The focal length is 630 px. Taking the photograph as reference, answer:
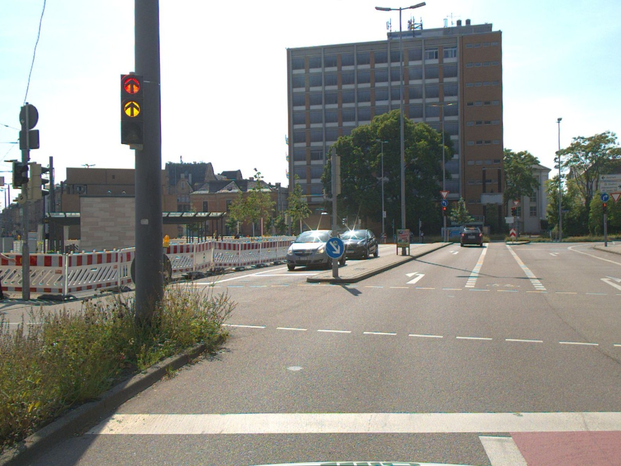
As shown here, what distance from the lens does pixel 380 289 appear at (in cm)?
1569

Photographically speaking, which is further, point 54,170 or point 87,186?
point 87,186

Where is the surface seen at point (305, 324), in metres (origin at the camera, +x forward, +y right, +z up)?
(10.23, -0.08, -1.42)

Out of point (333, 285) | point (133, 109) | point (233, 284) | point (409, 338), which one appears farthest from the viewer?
point (233, 284)

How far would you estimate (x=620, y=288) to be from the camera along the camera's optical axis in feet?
52.4

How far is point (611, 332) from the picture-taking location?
918cm

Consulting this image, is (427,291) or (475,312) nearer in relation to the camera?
(475,312)

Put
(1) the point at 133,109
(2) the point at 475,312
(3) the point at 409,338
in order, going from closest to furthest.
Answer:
1. (1) the point at 133,109
2. (3) the point at 409,338
3. (2) the point at 475,312

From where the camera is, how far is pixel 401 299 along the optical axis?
13.6 metres

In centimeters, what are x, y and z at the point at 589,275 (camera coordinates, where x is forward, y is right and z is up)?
(2022, 917, -133)

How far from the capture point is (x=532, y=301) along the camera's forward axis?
13138 millimetres

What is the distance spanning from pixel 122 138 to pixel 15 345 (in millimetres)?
3214

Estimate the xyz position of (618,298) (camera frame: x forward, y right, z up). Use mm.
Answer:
(13622, 6825, -1391)

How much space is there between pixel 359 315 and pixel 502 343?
324cm

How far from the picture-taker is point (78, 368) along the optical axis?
5223 millimetres

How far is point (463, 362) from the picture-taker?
7.19m

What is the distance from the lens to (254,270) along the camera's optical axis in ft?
81.3

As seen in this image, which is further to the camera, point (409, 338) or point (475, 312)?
point (475, 312)

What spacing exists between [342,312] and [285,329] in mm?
2102

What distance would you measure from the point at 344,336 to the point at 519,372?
2.86m

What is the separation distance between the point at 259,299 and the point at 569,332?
21.9 feet

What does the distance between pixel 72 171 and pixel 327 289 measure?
5071cm

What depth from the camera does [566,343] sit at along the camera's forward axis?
8378mm
